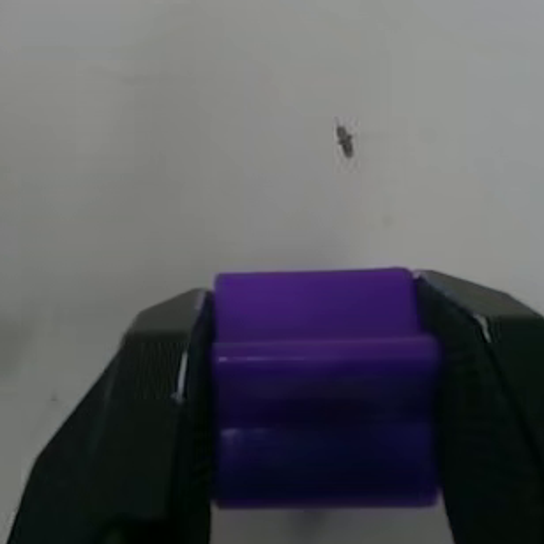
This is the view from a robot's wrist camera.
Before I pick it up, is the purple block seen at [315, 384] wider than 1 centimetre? yes
